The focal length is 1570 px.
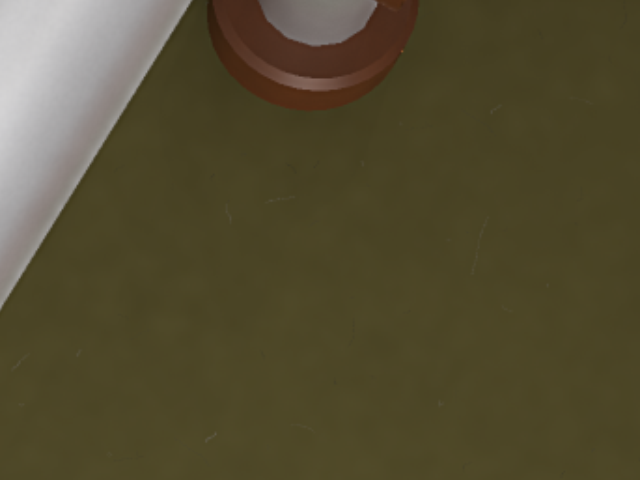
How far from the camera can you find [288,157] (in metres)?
0.700

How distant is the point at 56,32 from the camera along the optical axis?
0.741ft

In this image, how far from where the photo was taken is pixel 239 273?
0.684m

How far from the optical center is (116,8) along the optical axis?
0.231 meters

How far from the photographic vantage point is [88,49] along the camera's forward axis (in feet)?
0.756

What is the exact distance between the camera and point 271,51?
674mm

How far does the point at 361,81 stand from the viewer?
680 mm

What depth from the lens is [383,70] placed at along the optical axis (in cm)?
68.4
